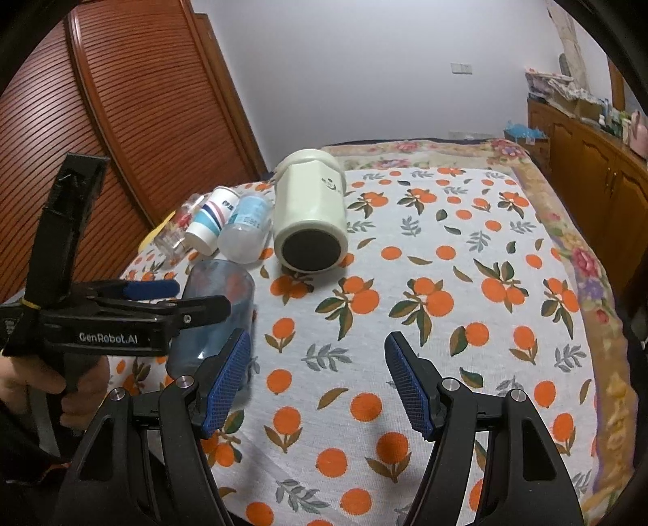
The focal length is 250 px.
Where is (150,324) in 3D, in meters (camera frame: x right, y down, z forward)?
(-0.077, 0.026, 0.095)

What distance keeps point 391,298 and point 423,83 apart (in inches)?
82.00

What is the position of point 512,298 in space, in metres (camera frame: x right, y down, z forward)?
(0.168, 0.026, 0.167)

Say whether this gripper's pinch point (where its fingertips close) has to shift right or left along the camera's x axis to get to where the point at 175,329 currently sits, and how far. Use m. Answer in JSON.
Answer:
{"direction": "left", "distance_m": 0.080}

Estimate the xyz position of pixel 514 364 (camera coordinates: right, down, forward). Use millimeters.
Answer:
(144, 71, 129)

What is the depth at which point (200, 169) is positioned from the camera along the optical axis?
1023 mm

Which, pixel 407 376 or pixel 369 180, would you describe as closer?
pixel 407 376

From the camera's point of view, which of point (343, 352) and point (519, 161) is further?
point (519, 161)

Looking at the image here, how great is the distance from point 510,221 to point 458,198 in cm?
8.0

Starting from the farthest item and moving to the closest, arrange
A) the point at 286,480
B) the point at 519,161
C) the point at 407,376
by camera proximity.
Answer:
the point at 519,161 > the point at 286,480 > the point at 407,376

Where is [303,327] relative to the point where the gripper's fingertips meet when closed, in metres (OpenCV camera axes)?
(-0.014, 0.015, 0.081)

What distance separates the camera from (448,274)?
0.680ft

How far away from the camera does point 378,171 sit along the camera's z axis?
39.1 cm

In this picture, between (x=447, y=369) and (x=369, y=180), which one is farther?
(x=369, y=180)

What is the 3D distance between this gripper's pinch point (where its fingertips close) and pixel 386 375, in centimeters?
6.9

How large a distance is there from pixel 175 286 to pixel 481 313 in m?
0.282

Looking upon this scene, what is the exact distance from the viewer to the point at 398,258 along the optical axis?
0.783ft

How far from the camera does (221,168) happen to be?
45.35 inches

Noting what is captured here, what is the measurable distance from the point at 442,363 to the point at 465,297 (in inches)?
2.51

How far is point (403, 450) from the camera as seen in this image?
11.9 centimetres

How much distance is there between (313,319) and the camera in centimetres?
21.4

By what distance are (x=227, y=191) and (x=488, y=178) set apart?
15.65 inches

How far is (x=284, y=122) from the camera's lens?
204.1 cm

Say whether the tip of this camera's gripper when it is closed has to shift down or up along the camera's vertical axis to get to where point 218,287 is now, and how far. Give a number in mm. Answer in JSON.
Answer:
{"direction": "up", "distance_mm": 21}

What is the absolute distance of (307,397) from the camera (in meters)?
0.164

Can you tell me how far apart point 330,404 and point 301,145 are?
7.894ft

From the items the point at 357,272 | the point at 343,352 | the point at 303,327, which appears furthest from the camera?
the point at 357,272
